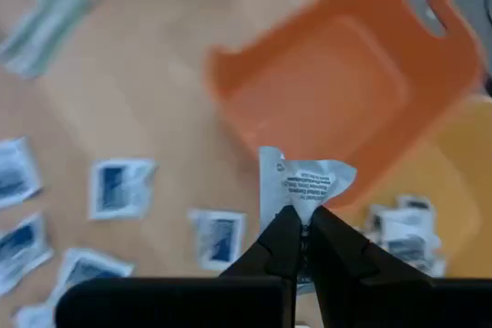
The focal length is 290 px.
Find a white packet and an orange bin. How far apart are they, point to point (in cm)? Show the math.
White packet: pixel (10, 182), depth: about 22.1 cm
Orange bin: pixel (336, 91), depth: about 28.7 cm
Gap in the image plane: about 27.6 cm
Depth gap = 28.7 - 22.1 = 6.6 cm
Distance = sqrt(gap in the image plane^2 + depth gap^2) = sqrt(27.6^2 + 6.6^2) = 28.4 cm
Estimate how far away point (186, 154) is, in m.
0.25
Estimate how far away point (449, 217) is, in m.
0.29
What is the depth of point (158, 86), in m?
0.25
